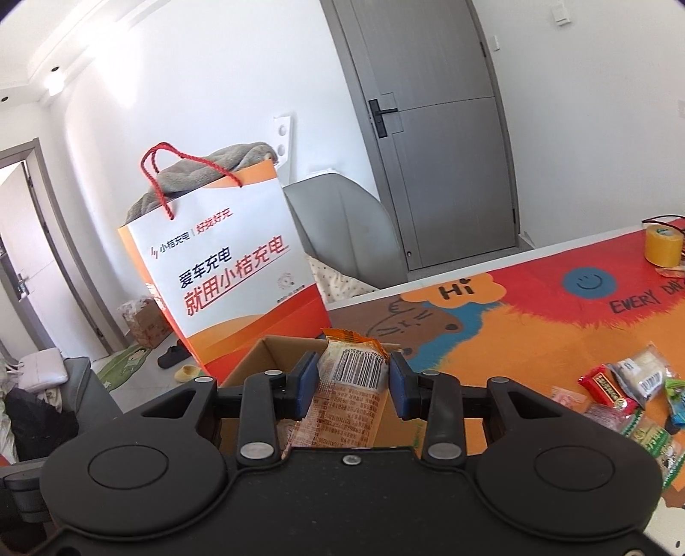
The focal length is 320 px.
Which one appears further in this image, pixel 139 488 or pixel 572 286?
pixel 572 286

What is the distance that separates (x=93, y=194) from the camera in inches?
70.68

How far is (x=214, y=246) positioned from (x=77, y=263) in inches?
98.32

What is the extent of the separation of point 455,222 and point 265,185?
1725mm

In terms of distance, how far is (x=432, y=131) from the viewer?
65.30 inches

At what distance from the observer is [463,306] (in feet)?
1.452

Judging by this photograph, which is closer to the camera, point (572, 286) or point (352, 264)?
point (572, 286)

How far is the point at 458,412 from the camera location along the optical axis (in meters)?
0.072

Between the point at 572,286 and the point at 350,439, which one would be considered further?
the point at 572,286

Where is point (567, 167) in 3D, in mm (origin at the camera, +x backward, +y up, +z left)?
(-1124, 512, -960)

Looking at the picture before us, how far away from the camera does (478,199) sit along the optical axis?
1.834 metres

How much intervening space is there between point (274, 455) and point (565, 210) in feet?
5.356

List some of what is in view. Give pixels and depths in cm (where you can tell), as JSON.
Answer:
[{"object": "box", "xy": [266, 354], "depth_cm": 32.2}, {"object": "yellow tape roll", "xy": [664, 245]}, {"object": "colourful mat", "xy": [536, 325], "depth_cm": 35.8}, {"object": "orange snack packet", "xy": [343, 410], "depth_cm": 11.8}]

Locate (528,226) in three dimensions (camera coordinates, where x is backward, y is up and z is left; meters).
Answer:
(-1.739, 0.341, -1.092)

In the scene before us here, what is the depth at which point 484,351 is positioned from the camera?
354 mm

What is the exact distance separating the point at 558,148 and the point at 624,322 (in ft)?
4.002

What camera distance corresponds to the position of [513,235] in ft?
6.325

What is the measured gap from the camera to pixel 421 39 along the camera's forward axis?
4.591 ft
